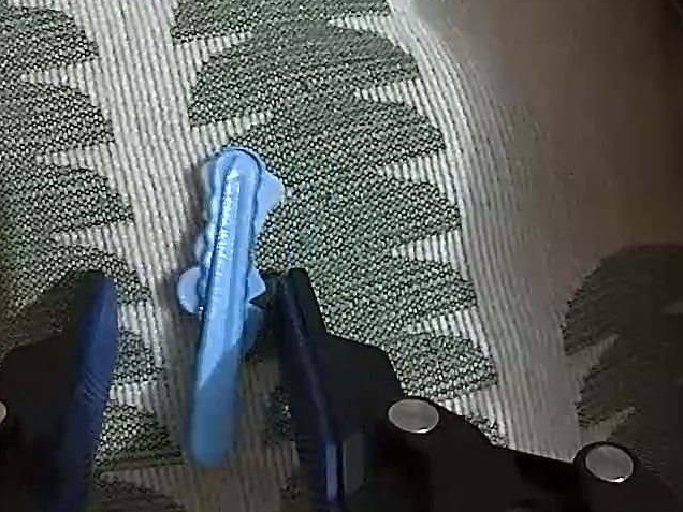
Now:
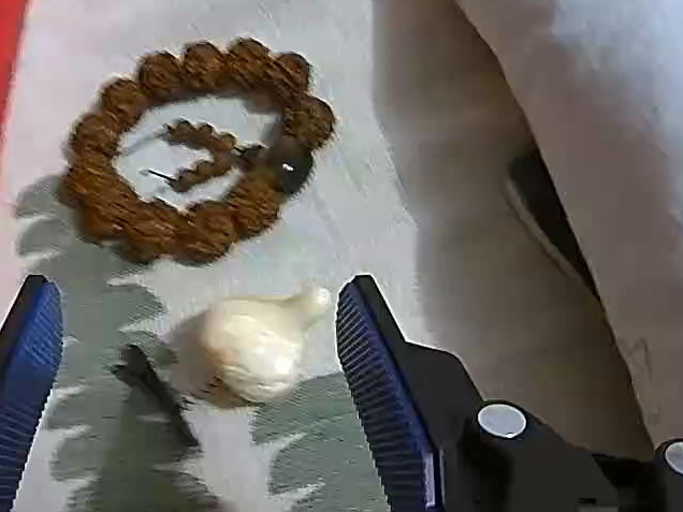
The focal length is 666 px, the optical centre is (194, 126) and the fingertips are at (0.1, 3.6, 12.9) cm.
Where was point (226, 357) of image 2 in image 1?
out of view
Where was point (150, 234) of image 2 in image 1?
out of view
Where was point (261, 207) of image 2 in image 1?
out of view
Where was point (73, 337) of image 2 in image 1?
out of view
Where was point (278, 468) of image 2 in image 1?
[187, 6]
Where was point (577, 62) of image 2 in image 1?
out of view
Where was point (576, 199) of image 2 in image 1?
out of view
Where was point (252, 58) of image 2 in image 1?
out of view
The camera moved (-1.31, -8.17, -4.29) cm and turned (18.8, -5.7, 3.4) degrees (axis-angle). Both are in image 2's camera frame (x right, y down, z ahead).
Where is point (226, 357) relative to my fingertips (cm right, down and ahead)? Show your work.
Match in image 1: out of view, so can't triangulate
Depth ≈ 17.0 cm
Right of the camera ≈ 0.8 cm
Down from the camera ≈ 6.2 cm
Offset = (right, down, depth) − fingertips = (0.8, 6.2, 17.0) − (0.1, 3.6, 12.9) = (0.7, 2.6, 4.1) cm
Would the fingertips close on that exact spot? no
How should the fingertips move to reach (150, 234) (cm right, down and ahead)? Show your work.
Match in image 1: out of view, so can't triangulate
Depth ≈ 21.2 cm
Right of the camera = (x − centre x) × depth ÷ focal length = (150 − 194) × 21.2 ÷ 666 = -1.4 cm
Down from the camera = (y − centre y) × depth ÷ focal length = (234 − 126) × 21.2 ÷ 666 = 3.4 cm
Offset = (right, down, depth) − fingertips = (-1.4, 3.4, 21.2) − (0.1, 3.6, 12.9) = (-1.5, -0.2, 8.3) cm
Would the fingertips close on that exact spot? no
